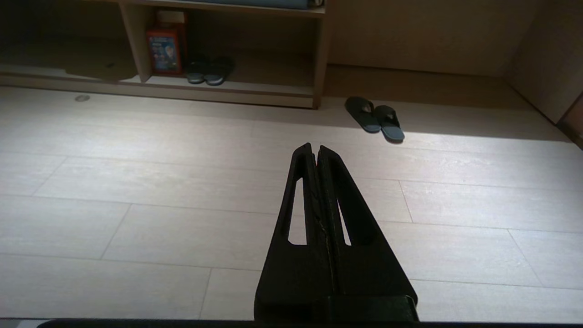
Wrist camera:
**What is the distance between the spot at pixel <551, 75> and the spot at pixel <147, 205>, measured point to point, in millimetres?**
1928 millimetres.

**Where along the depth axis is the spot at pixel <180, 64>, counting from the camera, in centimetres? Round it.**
140 centimetres.

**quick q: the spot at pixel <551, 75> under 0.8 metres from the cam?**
Nope.

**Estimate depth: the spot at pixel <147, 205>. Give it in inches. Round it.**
36 inches.

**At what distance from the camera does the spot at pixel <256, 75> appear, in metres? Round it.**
1.47 metres.

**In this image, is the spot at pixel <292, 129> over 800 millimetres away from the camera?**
Yep.

